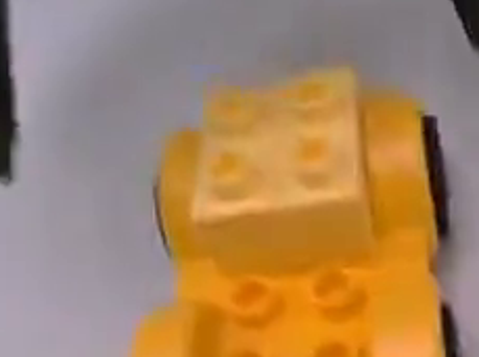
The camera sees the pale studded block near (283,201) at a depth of 15 cm.
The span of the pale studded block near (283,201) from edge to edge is 3 cm.
